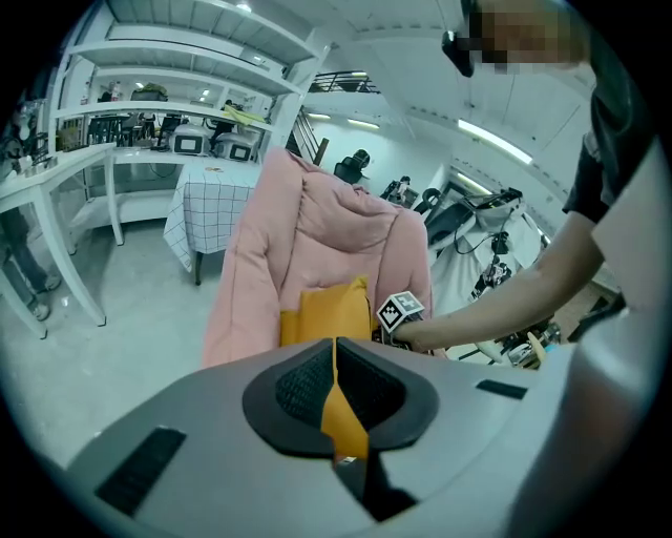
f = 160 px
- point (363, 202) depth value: 0.502 metres
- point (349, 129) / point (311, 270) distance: 4.648 metres
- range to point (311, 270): 0.493 metres
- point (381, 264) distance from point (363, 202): 0.243 metres
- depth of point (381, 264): 0.597 metres
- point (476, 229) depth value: 0.807 metres
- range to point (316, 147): 3.502 metres
